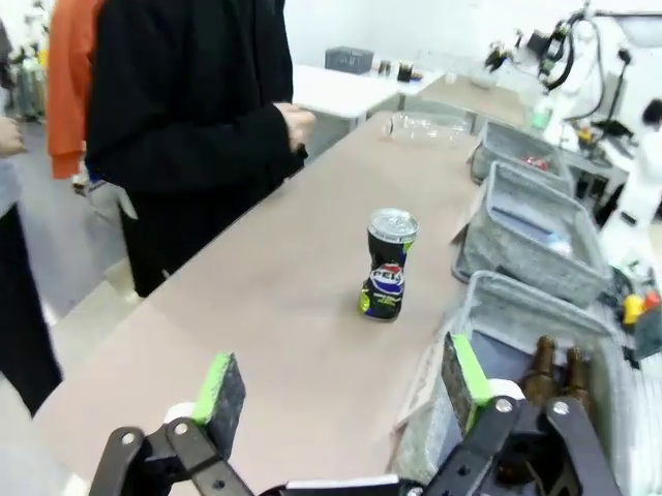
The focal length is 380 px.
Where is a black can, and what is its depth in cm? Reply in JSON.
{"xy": [394, 226], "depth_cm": 39.5}
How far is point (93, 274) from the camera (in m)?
1.532
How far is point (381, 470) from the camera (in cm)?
30.5
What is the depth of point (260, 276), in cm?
48.8
